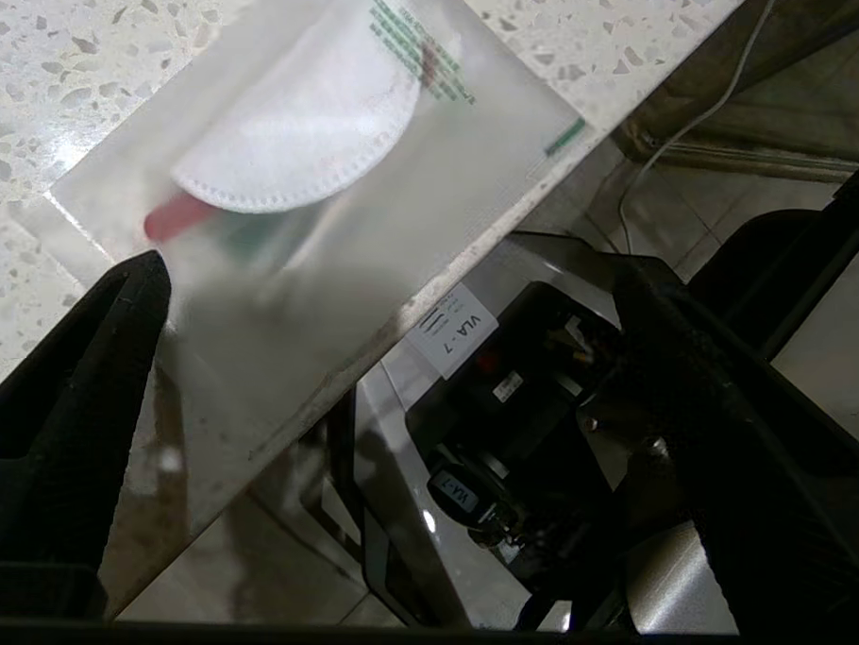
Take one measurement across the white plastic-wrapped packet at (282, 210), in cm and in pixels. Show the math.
True span ≈ 9.8 cm
Endpoints: (170, 310), (488, 29)
Span in pixels = √((488 − 170)² + (310 − 29)²) = 424 px
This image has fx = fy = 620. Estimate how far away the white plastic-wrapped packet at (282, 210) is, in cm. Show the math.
Depth = focal length × true span / span in pixels = 620 × 9.8 / 424 = 14.3 cm
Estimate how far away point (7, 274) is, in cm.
12.4
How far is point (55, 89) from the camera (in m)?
0.13
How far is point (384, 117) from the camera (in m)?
0.14
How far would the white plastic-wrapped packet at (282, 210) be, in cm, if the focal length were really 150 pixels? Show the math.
Depth = focal length × true span / span in pixels = 150 × 9.8 / 424 = 3.5 cm
